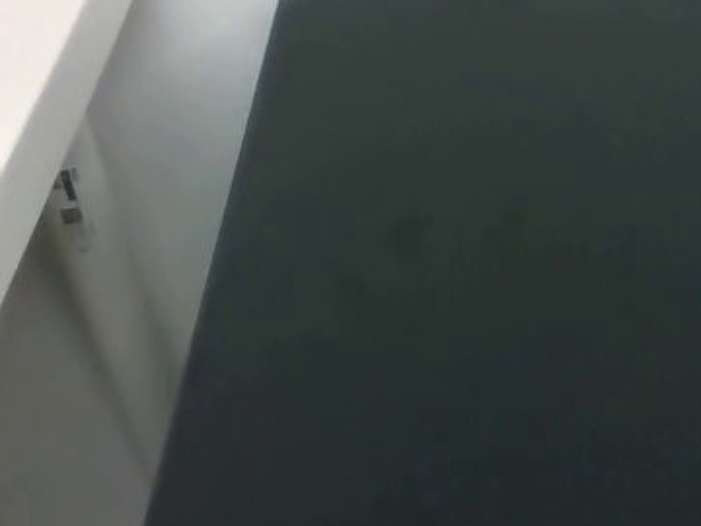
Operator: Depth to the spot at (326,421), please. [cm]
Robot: 32 centimeters
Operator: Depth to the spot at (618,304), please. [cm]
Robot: 33 centimeters
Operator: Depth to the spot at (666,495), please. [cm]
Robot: 29 centimeters
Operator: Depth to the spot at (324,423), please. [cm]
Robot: 32 centimeters
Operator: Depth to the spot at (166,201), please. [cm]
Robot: 59 centimeters
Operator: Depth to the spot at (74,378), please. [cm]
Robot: 64 centimeters
